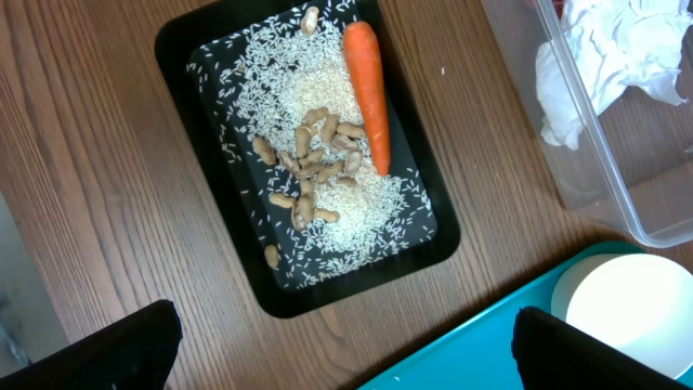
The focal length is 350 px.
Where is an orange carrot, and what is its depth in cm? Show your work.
Location: (362, 50)
Opposite edges: (357, 101), (384, 96)
Size in the image = sqrt((384 - 357)**2 + (101 - 96)**2) = 27 px
Actual size ~ 2.4 cm
Depth = focal length * actual size / size in the image = 350 * 2.4 / 27 = 31.1 cm
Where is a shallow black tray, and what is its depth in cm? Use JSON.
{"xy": [224, 16], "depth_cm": 30.4}
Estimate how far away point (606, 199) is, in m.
0.262
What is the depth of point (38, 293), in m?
0.371
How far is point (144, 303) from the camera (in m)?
0.345
